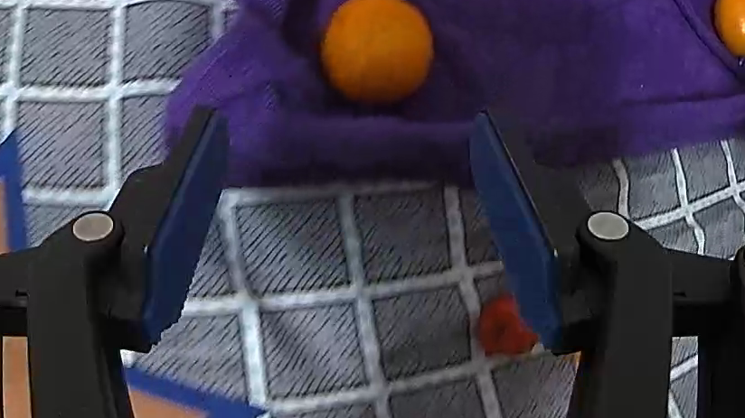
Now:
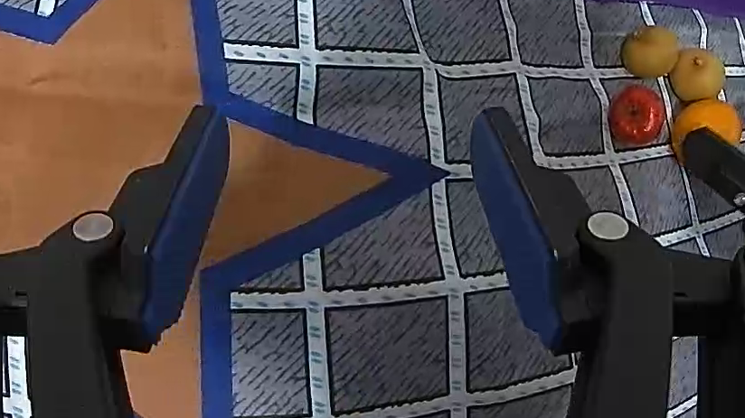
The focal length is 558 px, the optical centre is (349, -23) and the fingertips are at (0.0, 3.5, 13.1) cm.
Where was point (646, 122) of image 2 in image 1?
[516, 336]
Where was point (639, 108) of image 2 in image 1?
[507, 322]
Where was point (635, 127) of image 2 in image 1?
[503, 341]
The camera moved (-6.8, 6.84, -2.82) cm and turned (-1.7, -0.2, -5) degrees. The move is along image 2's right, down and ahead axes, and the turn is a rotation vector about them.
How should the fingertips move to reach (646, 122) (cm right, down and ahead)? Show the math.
Match in image 1: (516, 336)
Lens distortion: too large to triangulate
Depth by eye: about 18.8 cm
Right of the camera: about 11.5 cm
Down from the camera: about 5.6 cm
From the fingertips = (right, down, depth) - fingertips = (11.5, 5.6, 18.8) - (0.0, 3.5, 13.1) = (11.5, 2.1, 5.7) cm
Would closing now pinch that exact spot? no
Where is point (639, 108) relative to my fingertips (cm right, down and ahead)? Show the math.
Match in image 1: (507, 322)
Lens distortion: too large to triangulate
Depth by eye: about 19.1 cm
Right of the camera: about 11.3 cm
Down from the camera: about 5.1 cm
From the fingertips = (right, down, depth) - fingertips = (11.3, 5.1, 19.1) - (0.0, 3.5, 13.1) = (11.3, 1.6, 6.0) cm
Would closing now pinch that exact spot? no
